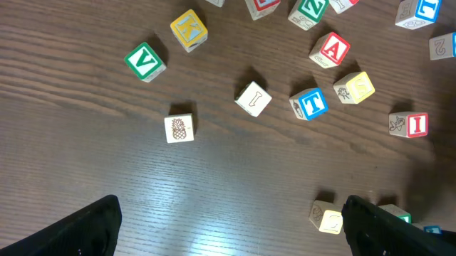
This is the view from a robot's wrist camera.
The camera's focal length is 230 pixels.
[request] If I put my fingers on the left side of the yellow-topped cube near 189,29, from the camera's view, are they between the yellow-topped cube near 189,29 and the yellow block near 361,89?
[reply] no
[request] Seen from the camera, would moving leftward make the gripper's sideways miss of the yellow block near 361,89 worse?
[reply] yes
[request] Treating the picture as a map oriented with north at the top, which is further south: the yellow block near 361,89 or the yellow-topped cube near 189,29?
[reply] the yellow block
